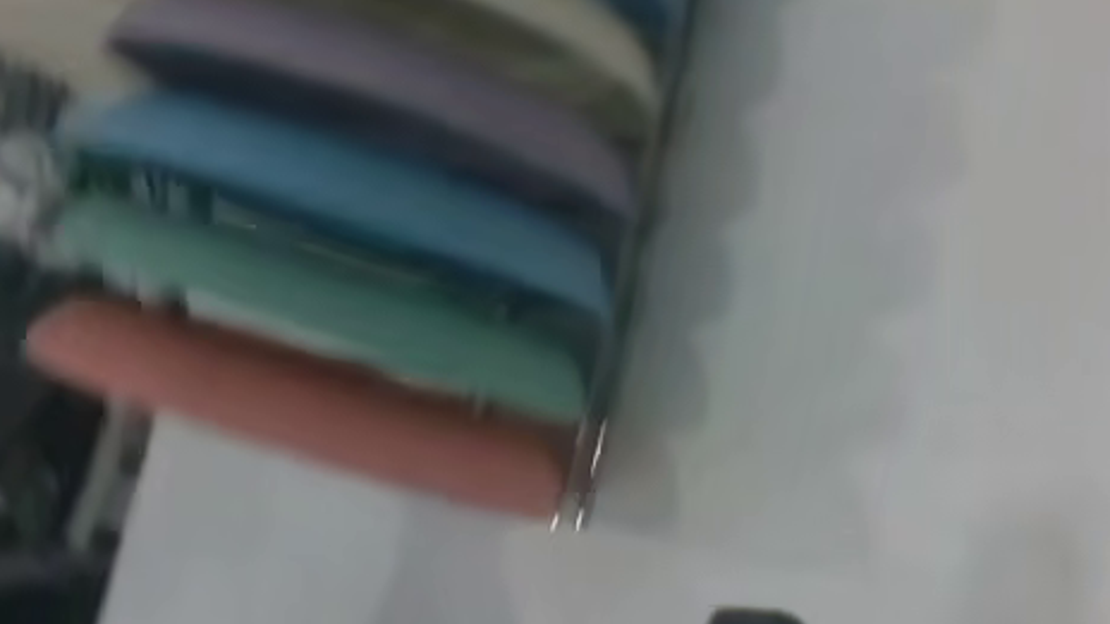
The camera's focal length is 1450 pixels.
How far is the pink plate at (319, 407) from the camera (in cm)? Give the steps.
True size ~ 18.5 cm
Edge pixels: (38, 325), (562, 484)
Apparent size = sqrt((562 - 38)**2 + (484 - 325)**2) = 548 px
Distance from the camera = focal length * true size / apparent size = 1450 * 18.5 / 548 = 49.0 cm
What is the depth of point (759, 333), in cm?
47.5
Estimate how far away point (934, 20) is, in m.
0.439
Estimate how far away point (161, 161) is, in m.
0.431
